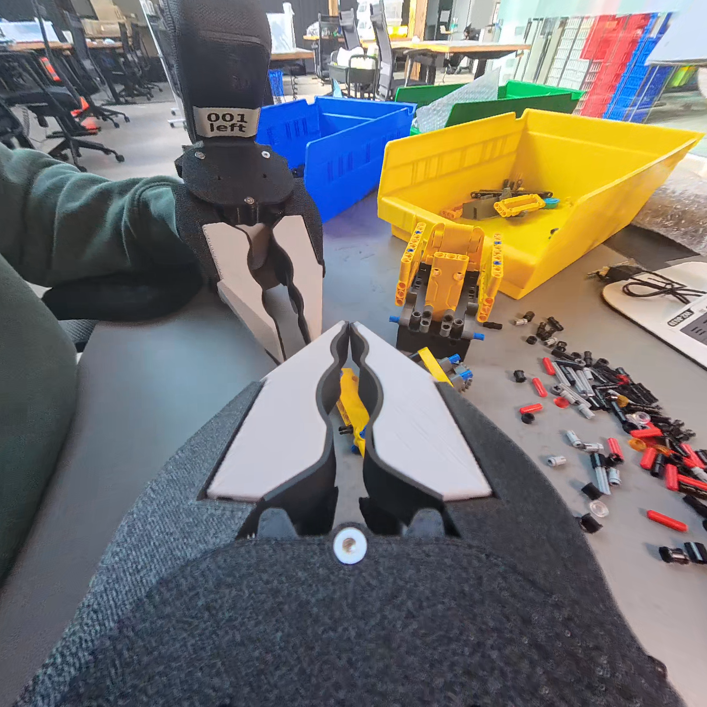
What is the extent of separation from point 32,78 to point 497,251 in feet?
14.809

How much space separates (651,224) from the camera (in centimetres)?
38.2

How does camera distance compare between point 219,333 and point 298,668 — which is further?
point 219,333

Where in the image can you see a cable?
[668,289]

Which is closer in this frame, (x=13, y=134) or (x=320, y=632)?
(x=320, y=632)

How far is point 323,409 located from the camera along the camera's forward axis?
0.299 ft

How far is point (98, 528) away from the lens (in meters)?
0.168

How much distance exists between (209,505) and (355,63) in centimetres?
276.3

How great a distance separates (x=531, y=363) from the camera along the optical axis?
0.244m

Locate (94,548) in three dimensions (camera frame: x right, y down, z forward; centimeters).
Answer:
(-14.1, 10.6, 16.1)

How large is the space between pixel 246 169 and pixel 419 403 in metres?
0.206

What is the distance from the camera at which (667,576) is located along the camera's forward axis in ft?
0.486

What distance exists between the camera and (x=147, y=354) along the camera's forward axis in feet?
0.851

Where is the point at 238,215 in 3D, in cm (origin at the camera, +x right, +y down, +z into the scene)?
(-7.9, -9.5, 20.4)

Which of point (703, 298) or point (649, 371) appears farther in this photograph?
point (703, 298)

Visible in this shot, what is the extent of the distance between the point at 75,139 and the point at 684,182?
14.461ft

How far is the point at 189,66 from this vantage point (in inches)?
5.61

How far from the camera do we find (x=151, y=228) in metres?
0.265
